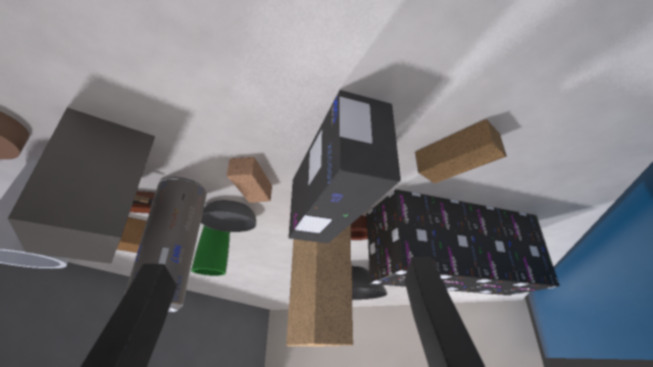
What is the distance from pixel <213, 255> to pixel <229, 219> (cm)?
5.2cm
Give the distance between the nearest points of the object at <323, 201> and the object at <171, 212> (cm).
10.4cm
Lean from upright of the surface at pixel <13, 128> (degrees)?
0°
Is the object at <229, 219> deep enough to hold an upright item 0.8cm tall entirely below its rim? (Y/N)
Y
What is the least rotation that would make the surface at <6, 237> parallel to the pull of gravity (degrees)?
2°
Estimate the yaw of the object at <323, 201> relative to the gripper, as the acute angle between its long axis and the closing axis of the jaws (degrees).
72°
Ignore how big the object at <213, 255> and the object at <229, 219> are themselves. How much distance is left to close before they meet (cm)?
1.0cm
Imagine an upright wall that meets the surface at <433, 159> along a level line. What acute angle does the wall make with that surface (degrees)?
0°
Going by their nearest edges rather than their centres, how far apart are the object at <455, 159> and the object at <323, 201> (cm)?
5.2cm
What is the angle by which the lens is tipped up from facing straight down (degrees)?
61°
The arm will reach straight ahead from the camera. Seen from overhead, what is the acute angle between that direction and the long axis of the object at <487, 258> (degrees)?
71°
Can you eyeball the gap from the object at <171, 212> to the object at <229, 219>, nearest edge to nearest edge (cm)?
1.0cm
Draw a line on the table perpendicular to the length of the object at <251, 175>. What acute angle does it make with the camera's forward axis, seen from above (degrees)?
82°
